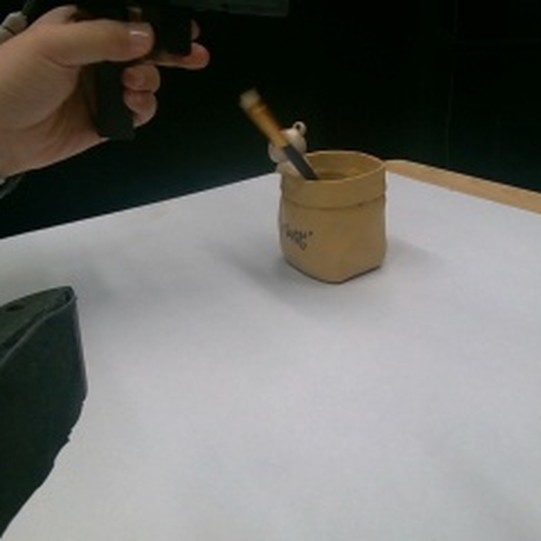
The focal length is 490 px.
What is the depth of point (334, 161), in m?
0.378
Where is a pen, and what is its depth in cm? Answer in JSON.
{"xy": [280, 134], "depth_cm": 34.3}
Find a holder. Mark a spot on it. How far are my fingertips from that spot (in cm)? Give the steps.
Where the fingertips would meet: pixel (315, 298), depth ~ 11.2 cm
Holder: pixel (334, 215), depth ~ 33.0 cm
Ahead = object depth - fingertip depth = 33.0 - 11.2 = 21.8 cm
Right of the fingertips ~ 3.0 cm
Down from the fingertips ~ -4.3 cm
Distance = sqrt(ahead**2 + right**2 + down**2) = sqrt(21.8**2 + 3.0**2 + (-4.3)**2) = 22.4 cm
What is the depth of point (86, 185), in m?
1.010
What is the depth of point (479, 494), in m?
0.192
